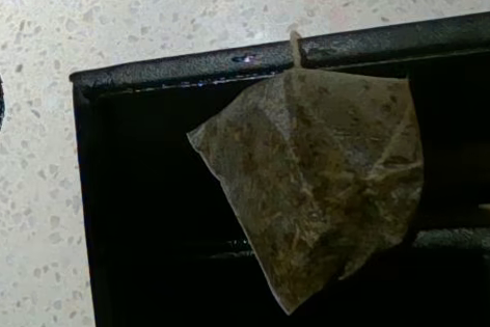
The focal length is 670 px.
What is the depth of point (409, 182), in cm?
11.5
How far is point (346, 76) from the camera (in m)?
0.116
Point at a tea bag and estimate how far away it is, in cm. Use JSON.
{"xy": [326, 180], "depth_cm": 11.6}
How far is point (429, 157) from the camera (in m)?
0.125
